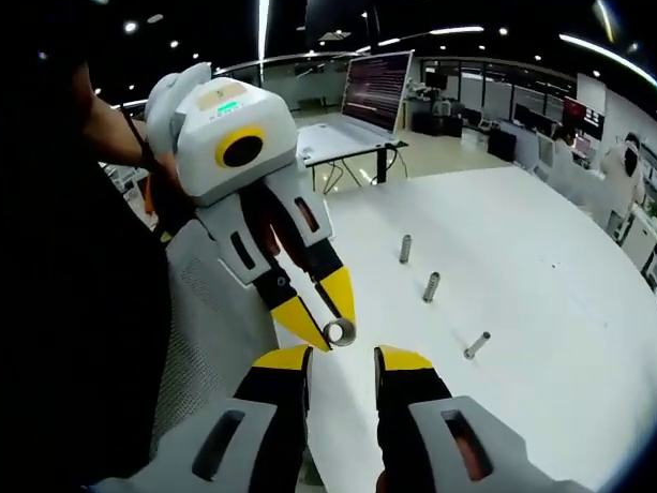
- hey which is further back, the spot at pixel 448,247 or the spot at pixel 244,256
Tell me briefly.
- My answer is the spot at pixel 448,247.
- distance from camera to the spot at pixel 281,64? Tell me briefly.
- The depth is 4.378 metres.
- Check if the spot at pixel 441,305 is closer to camera than the spot at pixel 390,376. (Y/N)
- N
- Please tell me the depth of the spot at pixel 217,146 as seen from the camera. Tell me briefly.
- Depth: 0.091 metres.
- Can you tell how far the spot at pixel 429,212 is from the camera? Tell me briefly.
- I'd estimate 0.515 metres.
